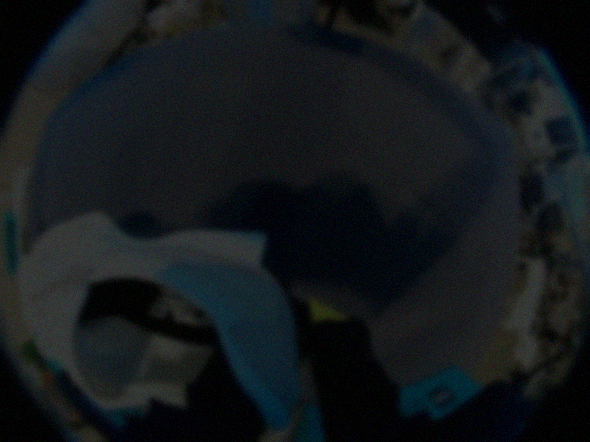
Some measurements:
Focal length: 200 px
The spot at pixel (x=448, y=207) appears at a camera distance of 0.225m.
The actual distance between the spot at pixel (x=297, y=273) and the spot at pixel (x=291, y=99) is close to 0.208m.
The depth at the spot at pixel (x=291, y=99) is 0.205m.
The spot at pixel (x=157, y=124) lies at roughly 0.192m from the camera.
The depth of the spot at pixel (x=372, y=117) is 0.213m.
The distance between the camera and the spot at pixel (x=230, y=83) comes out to 0.198m.
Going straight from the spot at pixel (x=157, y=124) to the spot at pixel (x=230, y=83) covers 0.116m.
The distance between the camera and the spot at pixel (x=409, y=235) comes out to 0.220m.
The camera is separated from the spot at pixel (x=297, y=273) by 0.210m.
